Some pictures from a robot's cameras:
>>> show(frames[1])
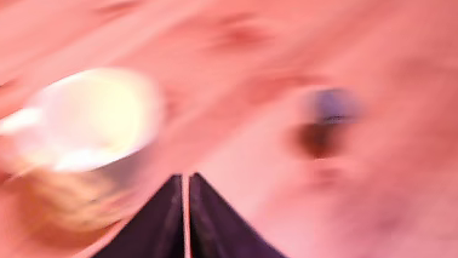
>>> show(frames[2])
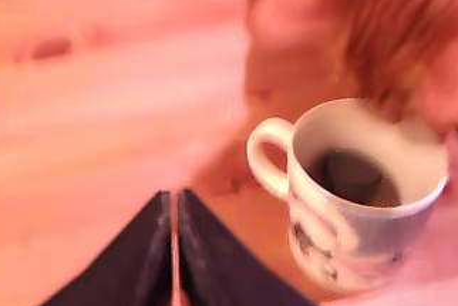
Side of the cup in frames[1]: left.
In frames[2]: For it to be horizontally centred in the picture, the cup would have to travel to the left.
